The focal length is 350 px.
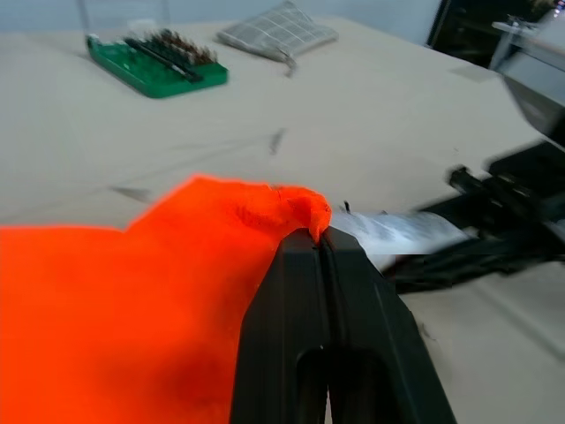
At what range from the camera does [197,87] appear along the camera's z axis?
38.2cm

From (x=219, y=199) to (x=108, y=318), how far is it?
2.84 inches

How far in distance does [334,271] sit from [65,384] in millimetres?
126

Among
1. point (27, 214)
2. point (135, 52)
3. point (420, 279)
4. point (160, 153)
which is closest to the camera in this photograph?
point (420, 279)

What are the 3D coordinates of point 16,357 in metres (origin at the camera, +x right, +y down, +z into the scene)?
(-0.106, 0.059, 0.137)

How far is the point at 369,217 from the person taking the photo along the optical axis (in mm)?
128

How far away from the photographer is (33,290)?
0.153 meters

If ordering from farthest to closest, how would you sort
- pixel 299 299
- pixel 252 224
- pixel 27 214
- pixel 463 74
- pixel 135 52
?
pixel 463 74 → pixel 135 52 → pixel 27 214 → pixel 252 224 → pixel 299 299

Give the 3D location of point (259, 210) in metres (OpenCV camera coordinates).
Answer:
(-0.007, 0.000, 0.119)

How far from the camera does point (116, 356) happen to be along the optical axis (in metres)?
0.139

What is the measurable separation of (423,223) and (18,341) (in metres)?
0.173

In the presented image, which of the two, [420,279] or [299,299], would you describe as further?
[420,279]

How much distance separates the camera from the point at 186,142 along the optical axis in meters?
0.294

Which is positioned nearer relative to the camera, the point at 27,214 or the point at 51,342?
the point at 51,342

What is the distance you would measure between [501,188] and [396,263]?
0.076 meters

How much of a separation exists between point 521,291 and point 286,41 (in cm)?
47.1

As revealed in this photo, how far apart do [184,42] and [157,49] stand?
41mm

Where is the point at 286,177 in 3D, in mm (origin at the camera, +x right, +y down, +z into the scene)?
(4, -26, 271)

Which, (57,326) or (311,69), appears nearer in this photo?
(57,326)

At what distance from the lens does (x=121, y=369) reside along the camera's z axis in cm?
13.7

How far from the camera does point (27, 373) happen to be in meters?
0.135

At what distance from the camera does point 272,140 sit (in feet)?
1.030

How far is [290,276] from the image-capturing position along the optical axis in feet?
0.224
